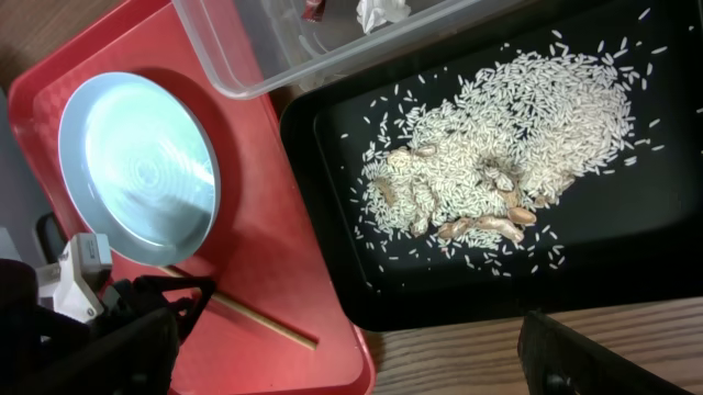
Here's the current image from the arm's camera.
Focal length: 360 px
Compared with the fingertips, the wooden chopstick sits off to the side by 6.5 centimeters left.
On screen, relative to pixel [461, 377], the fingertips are higher.
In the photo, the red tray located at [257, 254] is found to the left of the gripper.
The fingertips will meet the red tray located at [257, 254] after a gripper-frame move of 8.7 centimeters left, 11.8 centimeters down and 21.2 centimeters forward.
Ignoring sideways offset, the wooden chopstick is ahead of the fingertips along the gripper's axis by 19.2 centimeters.
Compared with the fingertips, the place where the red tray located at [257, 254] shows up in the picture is higher.
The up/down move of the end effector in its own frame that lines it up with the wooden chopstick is 19.5 centimeters down.
